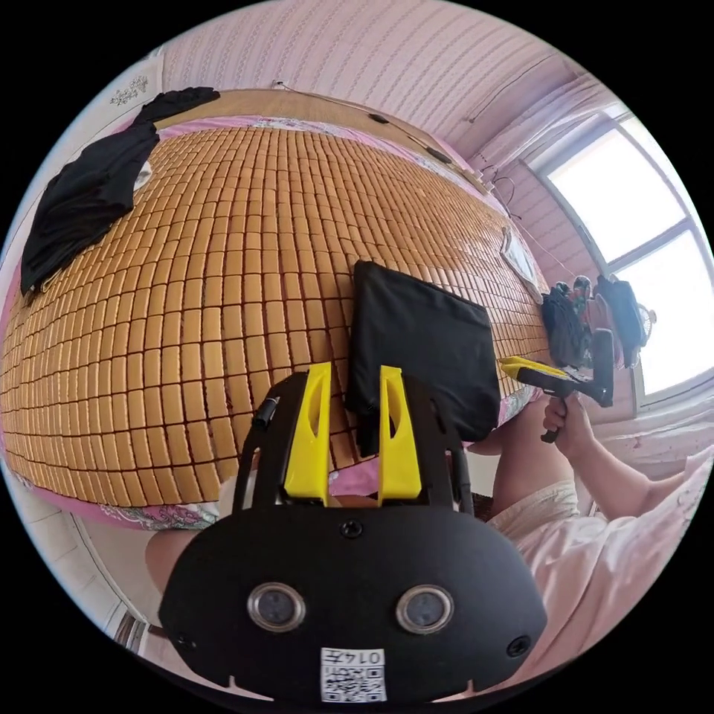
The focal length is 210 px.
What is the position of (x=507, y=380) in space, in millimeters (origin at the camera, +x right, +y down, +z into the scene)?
(331, 38, 395)

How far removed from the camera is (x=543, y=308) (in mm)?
621

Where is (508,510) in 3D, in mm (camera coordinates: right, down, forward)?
(284, 279, 274)

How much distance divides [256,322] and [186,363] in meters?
0.093

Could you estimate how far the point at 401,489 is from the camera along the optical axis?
6.1 cm

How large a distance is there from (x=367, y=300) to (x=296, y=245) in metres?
0.143

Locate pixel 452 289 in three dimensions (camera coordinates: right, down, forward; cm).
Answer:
(19.1, -15.0, 38.6)

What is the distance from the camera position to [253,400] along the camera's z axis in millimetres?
202

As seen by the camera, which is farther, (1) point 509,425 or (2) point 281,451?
(1) point 509,425

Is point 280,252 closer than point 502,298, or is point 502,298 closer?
point 280,252

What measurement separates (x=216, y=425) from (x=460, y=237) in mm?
671

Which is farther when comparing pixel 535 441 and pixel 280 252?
pixel 535 441

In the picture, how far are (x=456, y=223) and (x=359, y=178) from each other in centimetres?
31.7

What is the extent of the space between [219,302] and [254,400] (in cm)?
12.4

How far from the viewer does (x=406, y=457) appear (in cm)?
7.1

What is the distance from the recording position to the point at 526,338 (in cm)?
49.8

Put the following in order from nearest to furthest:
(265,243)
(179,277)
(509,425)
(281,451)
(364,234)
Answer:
(281,451) < (179,277) < (265,243) < (364,234) < (509,425)

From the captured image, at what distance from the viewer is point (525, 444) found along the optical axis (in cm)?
38.7

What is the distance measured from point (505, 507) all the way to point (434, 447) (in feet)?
1.411

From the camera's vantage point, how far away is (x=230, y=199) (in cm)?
24.3

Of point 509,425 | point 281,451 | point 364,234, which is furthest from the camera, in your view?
point 509,425

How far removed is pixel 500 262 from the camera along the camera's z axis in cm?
56.8

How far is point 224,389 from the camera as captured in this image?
19.1 centimetres
